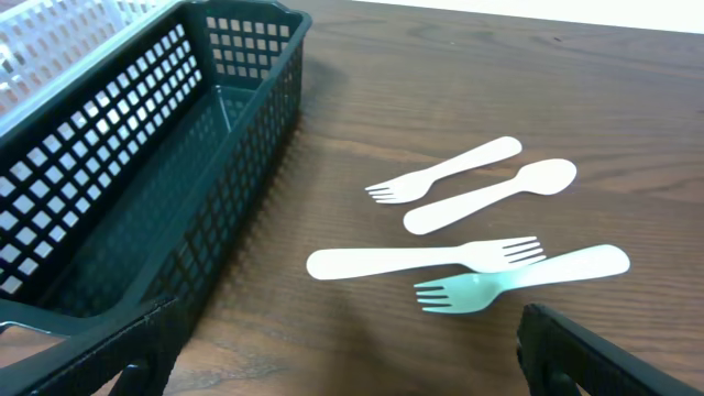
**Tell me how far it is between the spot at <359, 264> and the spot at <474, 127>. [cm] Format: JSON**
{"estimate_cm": 19.5}

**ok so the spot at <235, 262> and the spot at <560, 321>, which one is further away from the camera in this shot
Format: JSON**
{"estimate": "spot at <235, 262>"}

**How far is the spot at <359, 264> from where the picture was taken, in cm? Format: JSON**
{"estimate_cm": 24.7}

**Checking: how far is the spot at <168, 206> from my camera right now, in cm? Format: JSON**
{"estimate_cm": 27.3}

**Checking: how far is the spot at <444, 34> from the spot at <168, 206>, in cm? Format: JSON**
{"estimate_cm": 41.0}

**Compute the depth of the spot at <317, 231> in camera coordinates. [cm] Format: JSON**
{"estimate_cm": 26.4}

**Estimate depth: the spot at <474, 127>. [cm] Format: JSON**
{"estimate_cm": 35.1}

